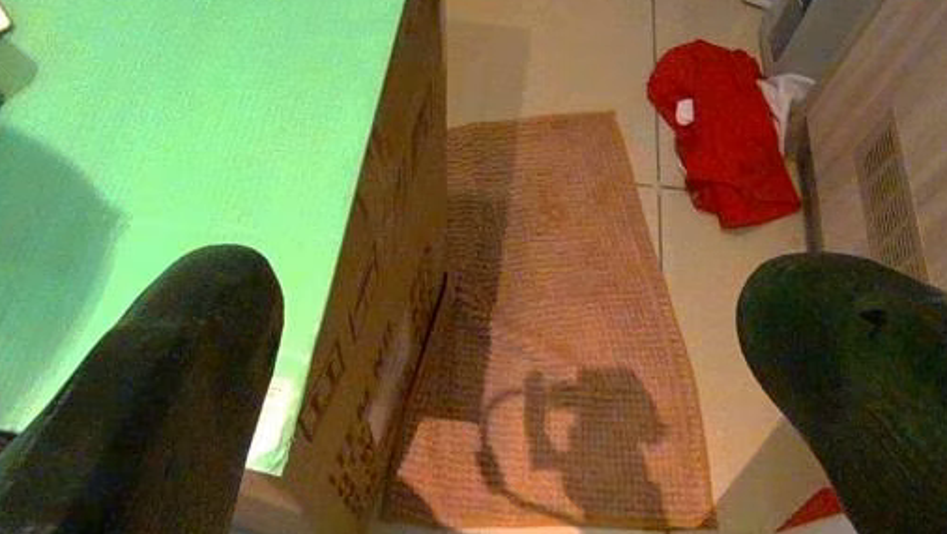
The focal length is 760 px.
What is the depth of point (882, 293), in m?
0.08
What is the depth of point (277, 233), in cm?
27.2
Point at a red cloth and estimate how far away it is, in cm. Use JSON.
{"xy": [738, 180], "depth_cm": 89.3}
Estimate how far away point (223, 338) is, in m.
0.08
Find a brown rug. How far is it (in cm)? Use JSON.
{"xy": [551, 411], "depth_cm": 81.5}
